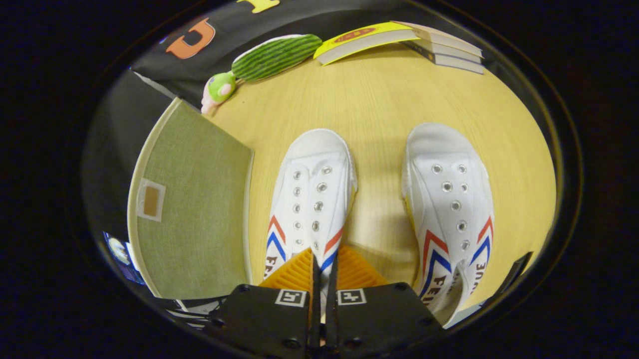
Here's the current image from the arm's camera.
The camera sees the wooden table seen at (379, 99) at a depth of eight inches.
In the real scene, pixel (341, 73) and the wooden table seen at (379, 99) are separated by six inches, point to point.
Pixel (361, 263) is at a depth of four inches.
Pixel (378, 253) sits six inches from the camera.
From where the picture was taken, pixel (340, 187) is about five inches away.
The straight-line distance between pixel (340, 187) and pixel (378, 253) is three inches.
Pixel (271, 130) appears at a camera distance of ten inches.
Pixel (226, 151) appears at a camera distance of eight inches.
